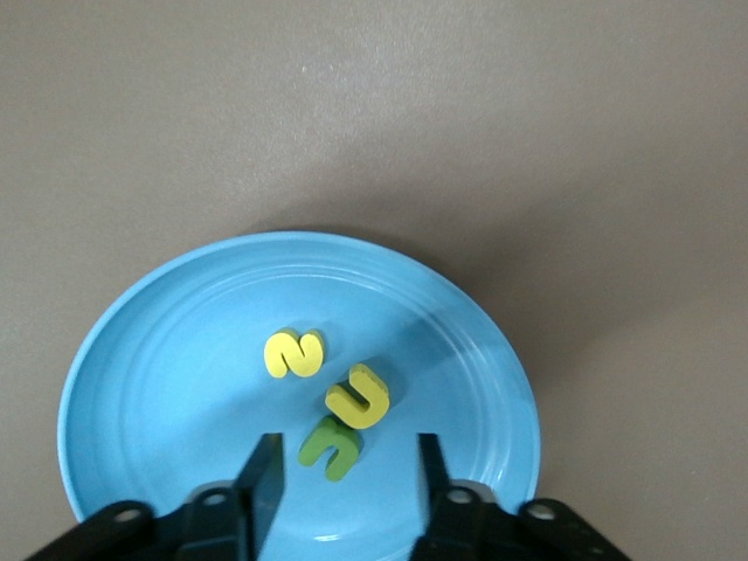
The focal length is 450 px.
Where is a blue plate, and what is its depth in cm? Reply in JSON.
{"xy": [172, 397], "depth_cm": 20.0}
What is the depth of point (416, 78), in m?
0.175
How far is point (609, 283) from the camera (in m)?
0.196
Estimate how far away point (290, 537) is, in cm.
22.0
